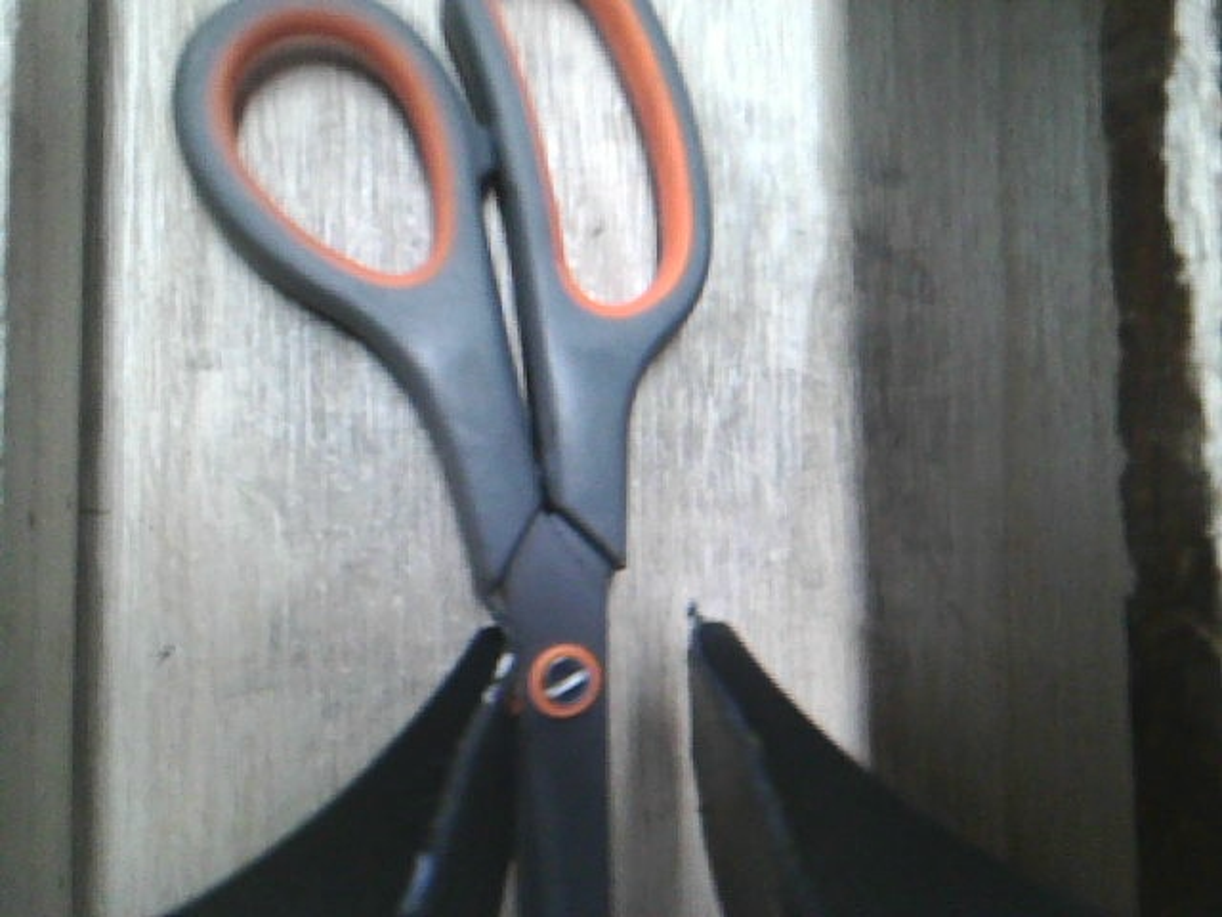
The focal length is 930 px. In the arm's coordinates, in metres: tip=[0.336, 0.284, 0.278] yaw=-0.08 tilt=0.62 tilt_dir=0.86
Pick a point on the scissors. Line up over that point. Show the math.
Scissors: at (543, 480)
Spot straight below the gripper: (568, 676)
Offset right in the picture ≈ -0.002 m
Offset up in the picture ≈ 0.029 m
Picture right, in the arm's axes = (cos(yaw), sin(yaw)) = (cos(-0.08), sin(-0.08)) = (0.997, -0.080)
Picture up, in the arm's axes = (-sin(yaw), cos(yaw)) = (0.080, 0.997)
Move = offset right × picture right + offset up × picture up = -0.002 × (0.997, -0.080) + 0.029 × (0.080, 0.997) = (0.000, 0.029) m
New position = tip + move = (0.336, 0.284) + (0.000, 0.029) = (0.336, 0.313) m
Length of the move = √(0.000² + 0.029²) = 0.029 m
Lined up to begin with (within 0.02 m)? 0.029 ≥ 0.02, so no
